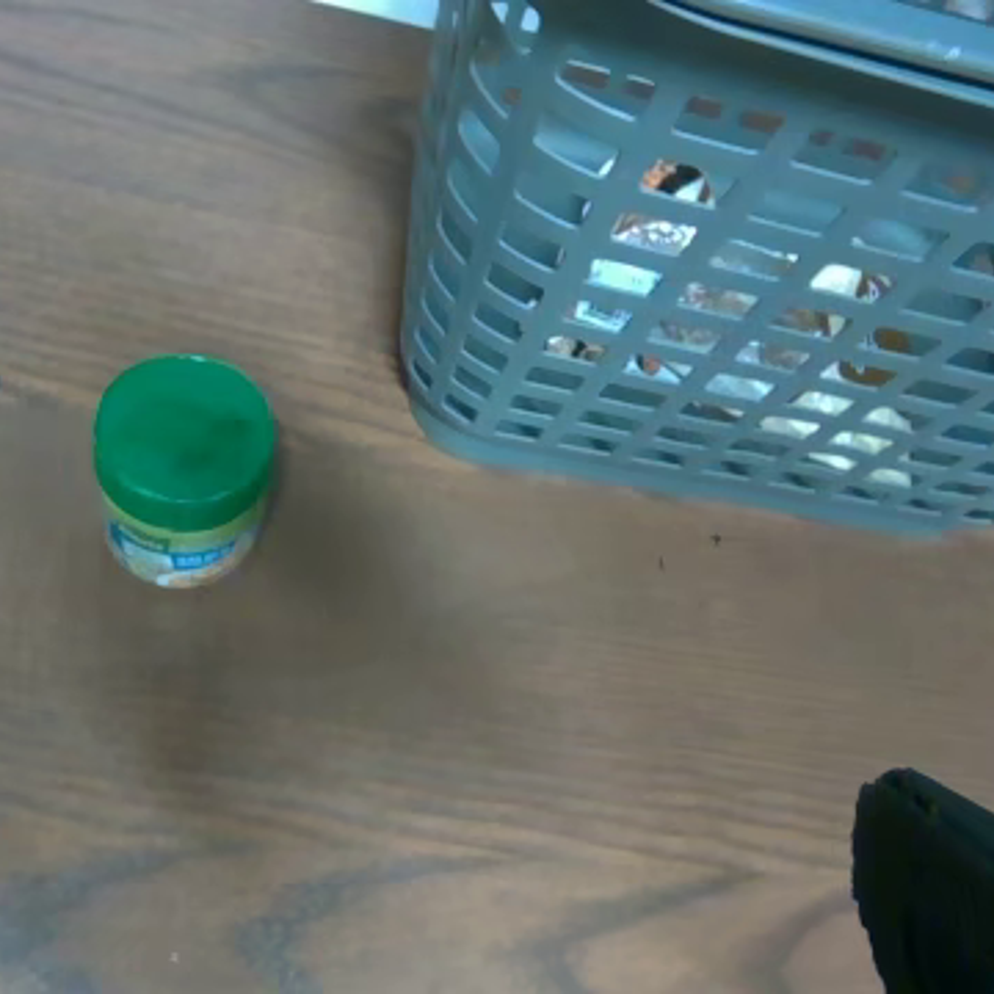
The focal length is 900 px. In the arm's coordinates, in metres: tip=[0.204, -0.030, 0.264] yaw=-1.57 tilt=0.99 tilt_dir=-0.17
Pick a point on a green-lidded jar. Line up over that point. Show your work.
Green-lidded jar: pixel (180, 426)
Going straight down, the gripper lands at: (226, 949)
Error right in the image ≈ -0.040 m
Error up in the image ≈ 0.169 m
Image right, in the arm's axes = (cos(yaw), sin(yaw)) = (cos(-1.57), sin(-1.57)) = (0.001, -1.000)
Image up, in the arm's axes = (-sin(yaw), cos(yaw)) = (1.000, 0.001)
Move = error right · image right + error up · image up = -0.040 · (0.001, -1.000) + 0.169 · (1.000, 0.001) = (0.169, 0.040) m
New position = tip + move = (0.204, -0.030) + (0.169, 0.040) = (0.373, 0.010) m
Length of the move = √(0.169² + 0.040²) = 0.174 m
Lined up before moving (within 0.02 m)? 0.174 ≥ 0.02, so no
